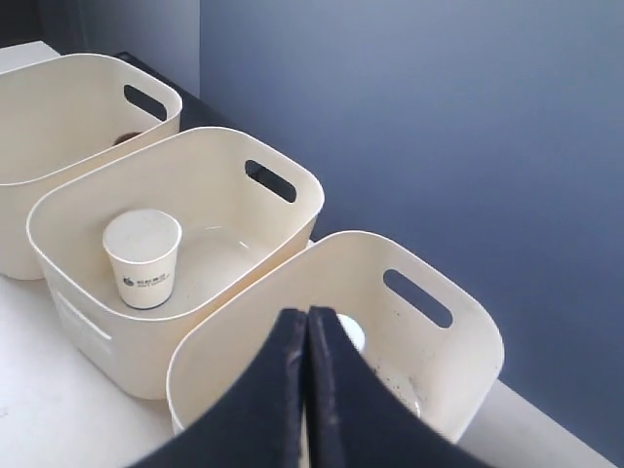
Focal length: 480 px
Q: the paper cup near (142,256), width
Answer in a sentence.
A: My estimate is 62 millimeters.
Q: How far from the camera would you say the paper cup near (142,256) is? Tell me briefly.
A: Roughly 476 millimeters.
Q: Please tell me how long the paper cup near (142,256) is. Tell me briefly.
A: 103 millimeters end to end.
